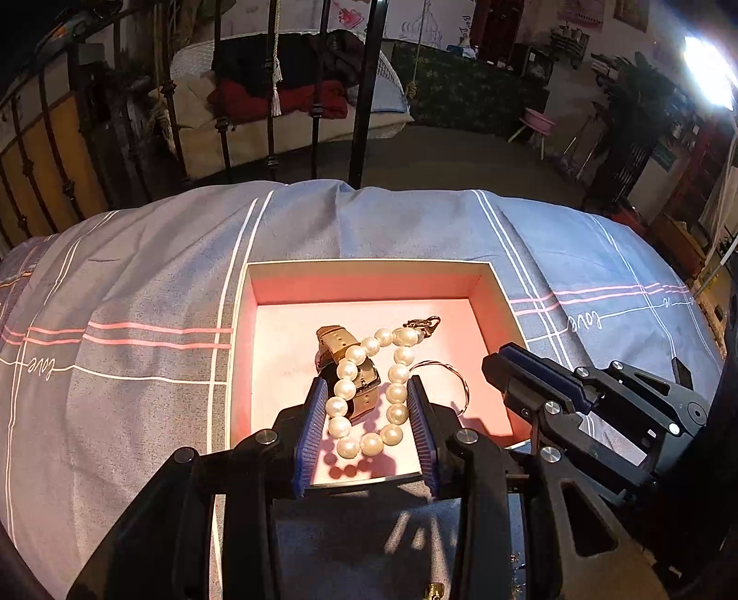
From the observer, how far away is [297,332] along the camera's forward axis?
0.217 meters

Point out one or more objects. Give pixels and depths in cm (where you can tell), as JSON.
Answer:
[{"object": "box", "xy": [369, 270], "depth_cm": 21.3}, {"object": "watch", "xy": [366, 403], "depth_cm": 16.0}, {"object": "thin ring", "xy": [455, 376]}]

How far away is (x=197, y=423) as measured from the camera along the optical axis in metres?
0.160

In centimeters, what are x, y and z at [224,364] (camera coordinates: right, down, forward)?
(-10.8, 4.0, 19.0)

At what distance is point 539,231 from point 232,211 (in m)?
0.401

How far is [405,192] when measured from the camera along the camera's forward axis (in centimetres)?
36.4

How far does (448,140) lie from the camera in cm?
185.4

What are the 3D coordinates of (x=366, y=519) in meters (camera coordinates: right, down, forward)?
(-0.001, 0.130, 0.143)

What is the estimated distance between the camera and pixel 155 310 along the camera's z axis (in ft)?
0.628

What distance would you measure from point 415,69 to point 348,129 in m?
1.220

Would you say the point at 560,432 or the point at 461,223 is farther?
the point at 461,223

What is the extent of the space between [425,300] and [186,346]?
0.209m

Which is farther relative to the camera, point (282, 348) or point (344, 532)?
point (282, 348)

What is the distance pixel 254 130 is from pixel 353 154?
0.503 metres

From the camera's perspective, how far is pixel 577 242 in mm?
351

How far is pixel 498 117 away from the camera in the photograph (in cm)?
200.0

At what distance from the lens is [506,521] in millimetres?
44

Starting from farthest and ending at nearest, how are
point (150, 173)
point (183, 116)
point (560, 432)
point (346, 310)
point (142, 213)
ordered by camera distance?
1. point (150, 173)
2. point (183, 116)
3. point (142, 213)
4. point (346, 310)
5. point (560, 432)
